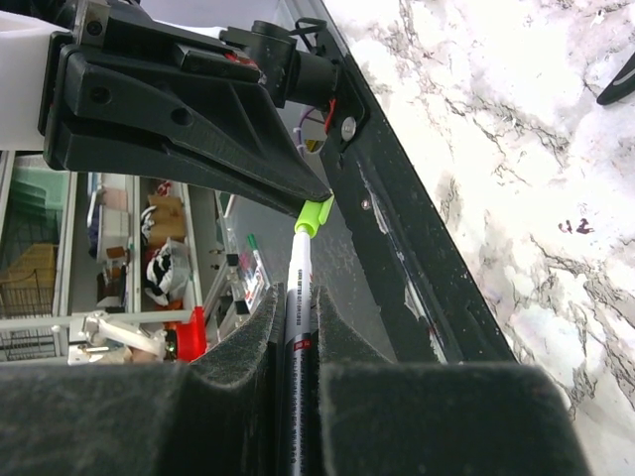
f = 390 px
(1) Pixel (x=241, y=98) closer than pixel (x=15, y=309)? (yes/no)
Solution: Yes.
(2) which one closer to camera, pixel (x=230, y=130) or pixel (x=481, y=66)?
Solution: Pixel (x=230, y=130), it seems.
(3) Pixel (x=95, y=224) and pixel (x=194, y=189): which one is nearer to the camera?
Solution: Pixel (x=95, y=224) is the nearer one.
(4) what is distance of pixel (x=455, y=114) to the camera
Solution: Depth: 341mm.
